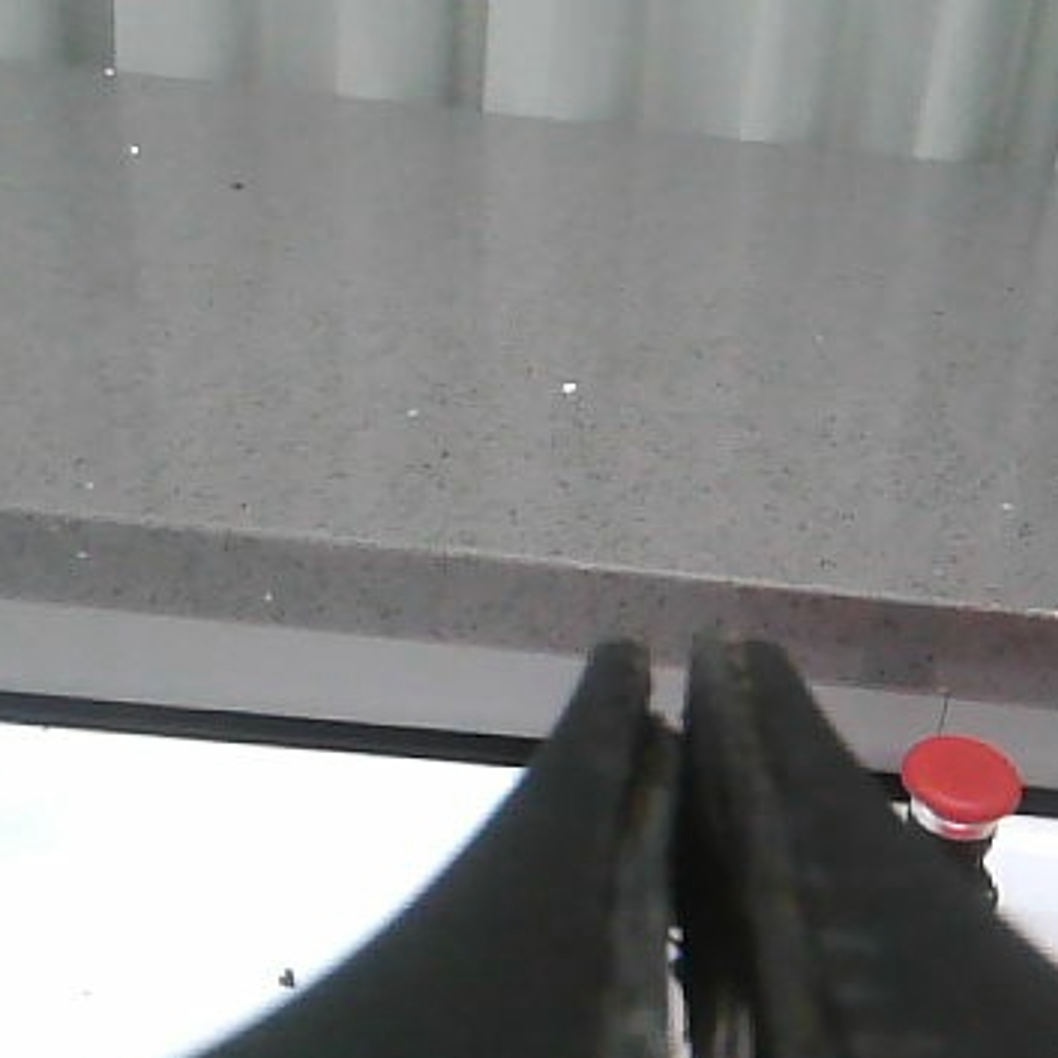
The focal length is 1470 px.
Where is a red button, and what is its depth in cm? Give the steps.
Location: (954, 777)
Edges: (903, 779), (1020, 779)
Span in the image = 1020 − 903 = 117 px
True span ≈ 3.8 cm
Distance from the camera = focal length × true span / span in the image = 1470 × 3.8 / 117 = 47.7 cm
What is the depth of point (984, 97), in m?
1.03
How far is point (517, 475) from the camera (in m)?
0.59
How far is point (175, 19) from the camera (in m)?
1.06
